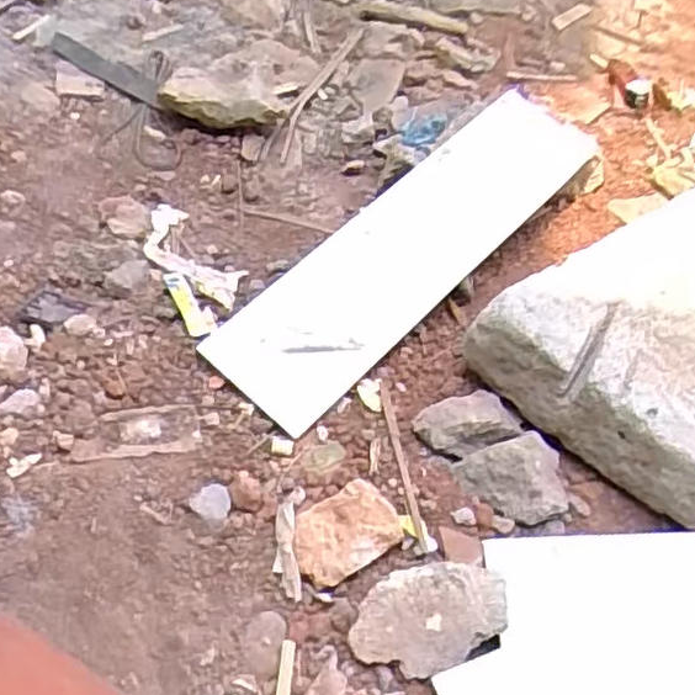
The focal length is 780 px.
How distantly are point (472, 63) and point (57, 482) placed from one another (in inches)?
23.99

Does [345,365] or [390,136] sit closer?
[345,365]

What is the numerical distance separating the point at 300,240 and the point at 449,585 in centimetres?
31.5

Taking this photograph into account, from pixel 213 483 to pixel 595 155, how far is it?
0.442 metres

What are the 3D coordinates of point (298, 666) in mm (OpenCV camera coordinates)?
(-28, 184, 450)

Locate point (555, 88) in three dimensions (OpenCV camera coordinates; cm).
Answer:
(21.6, -27.0, 82.1)

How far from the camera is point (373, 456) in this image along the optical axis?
0.535 metres

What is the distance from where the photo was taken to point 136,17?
81.1cm

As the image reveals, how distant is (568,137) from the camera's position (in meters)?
0.705

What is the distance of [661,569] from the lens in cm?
50.8

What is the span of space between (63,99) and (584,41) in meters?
0.558

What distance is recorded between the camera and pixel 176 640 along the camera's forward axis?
1.493 feet

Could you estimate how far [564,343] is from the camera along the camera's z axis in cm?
51.9

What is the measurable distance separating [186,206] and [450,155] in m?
0.227

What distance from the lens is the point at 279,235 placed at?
25.90 inches

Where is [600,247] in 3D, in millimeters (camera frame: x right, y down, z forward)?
(187, -74, 582)

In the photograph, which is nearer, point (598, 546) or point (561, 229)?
point (598, 546)

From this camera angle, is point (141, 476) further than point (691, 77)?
No

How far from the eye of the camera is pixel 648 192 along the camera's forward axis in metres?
0.731

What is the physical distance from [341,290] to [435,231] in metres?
0.092

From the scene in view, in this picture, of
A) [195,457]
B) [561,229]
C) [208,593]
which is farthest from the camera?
[561,229]

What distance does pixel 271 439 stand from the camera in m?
0.535

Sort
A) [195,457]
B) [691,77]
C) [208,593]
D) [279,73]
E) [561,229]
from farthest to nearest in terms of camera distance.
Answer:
1. [691,77]
2. [279,73]
3. [561,229]
4. [195,457]
5. [208,593]
